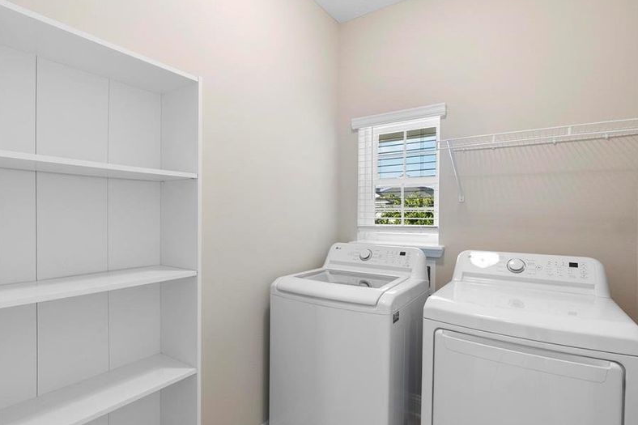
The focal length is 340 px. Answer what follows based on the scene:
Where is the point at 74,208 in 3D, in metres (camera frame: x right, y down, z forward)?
(-0.83, -0.01, 1.19)

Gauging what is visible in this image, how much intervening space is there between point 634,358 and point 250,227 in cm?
159

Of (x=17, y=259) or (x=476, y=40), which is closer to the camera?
(x=17, y=259)

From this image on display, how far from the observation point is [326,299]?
1.57 meters

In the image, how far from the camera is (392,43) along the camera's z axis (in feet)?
7.62

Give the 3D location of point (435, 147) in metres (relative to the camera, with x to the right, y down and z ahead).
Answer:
(0.76, -0.42, 2.19)

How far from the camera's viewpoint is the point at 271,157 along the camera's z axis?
1.94 m

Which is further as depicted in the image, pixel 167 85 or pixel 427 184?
pixel 427 184

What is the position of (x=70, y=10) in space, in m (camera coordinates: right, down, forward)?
(-0.82, -0.66, 1.17)

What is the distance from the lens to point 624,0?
5.29 feet

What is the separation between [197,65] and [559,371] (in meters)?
1.85

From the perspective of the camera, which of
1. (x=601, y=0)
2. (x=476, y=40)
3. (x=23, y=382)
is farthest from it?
(x=476, y=40)

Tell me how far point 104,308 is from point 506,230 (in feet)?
6.46

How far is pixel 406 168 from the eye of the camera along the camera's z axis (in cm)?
233

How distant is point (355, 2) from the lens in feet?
7.56

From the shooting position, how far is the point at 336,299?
1536 millimetres

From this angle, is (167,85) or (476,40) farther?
(476,40)

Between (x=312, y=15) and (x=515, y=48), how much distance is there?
1.26 m

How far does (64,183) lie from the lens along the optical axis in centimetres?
117

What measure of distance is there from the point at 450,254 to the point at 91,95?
1.92 m

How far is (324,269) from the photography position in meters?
2.16

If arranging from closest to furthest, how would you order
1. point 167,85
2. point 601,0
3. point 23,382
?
point 23,382
point 167,85
point 601,0

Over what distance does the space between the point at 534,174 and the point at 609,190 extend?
33cm
